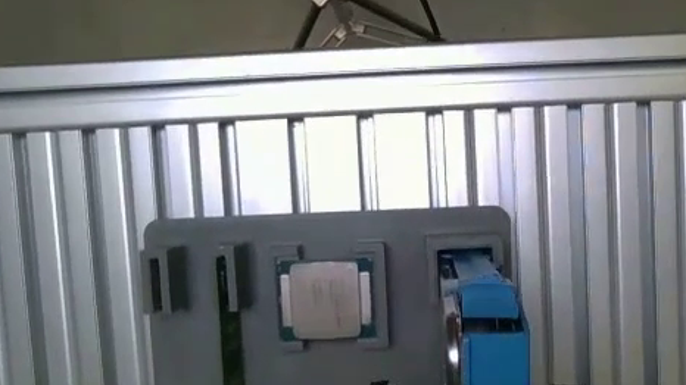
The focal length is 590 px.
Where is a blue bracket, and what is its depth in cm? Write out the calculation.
Location: (495, 334)
Edge pixels: (463, 339), (528, 327)
Size in pixels = √((528 - 463)² + (339 - 327)²) = 66 px
Real size ≈ 2.1 cm
Depth = focal length × real size / size in pixels = 590 × 2.1 / 66 = 18.8 cm
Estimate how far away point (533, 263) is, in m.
0.33
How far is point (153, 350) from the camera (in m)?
0.33
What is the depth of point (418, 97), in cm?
33.1
